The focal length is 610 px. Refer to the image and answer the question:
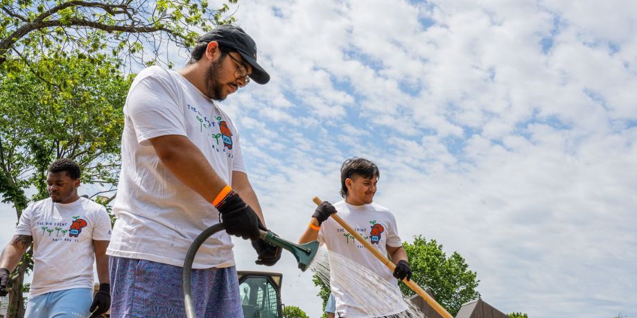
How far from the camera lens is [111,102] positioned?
71.3ft

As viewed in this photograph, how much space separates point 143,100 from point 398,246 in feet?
12.4

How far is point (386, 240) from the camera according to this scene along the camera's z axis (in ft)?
18.0

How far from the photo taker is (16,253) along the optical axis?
16.4 feet

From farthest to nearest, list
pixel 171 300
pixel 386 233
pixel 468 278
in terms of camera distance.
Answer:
pixel 468 278 → pixel 386 233 → pixel 171 300

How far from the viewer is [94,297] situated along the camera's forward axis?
4.65m

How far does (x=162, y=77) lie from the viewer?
2267 millimetres

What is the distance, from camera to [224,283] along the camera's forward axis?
2.35 metres

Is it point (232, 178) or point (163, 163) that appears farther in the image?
point (232, 178)

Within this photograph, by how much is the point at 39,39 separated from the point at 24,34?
395mm

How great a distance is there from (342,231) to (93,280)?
2.07 metres

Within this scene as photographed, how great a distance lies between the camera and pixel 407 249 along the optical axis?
49.2m

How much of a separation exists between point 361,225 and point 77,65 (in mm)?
8761

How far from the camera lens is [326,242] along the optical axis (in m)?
5.34

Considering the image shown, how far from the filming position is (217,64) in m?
2.49

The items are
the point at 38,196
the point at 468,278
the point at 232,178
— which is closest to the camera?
the point at 232,178

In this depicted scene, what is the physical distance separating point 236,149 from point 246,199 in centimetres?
22

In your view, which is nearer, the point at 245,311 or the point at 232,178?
the point at 232,178

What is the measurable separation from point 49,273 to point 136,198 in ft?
9.71

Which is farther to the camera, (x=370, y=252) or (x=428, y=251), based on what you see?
(x=428, y=251)

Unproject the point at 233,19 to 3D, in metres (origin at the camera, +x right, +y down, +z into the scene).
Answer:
(-1.68, -2.74, 12.04)

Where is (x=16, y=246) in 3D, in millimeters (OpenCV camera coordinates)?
(-2445, 707, 4967)

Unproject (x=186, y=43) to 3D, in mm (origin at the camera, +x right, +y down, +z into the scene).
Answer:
(-2433, -2139, 11330)
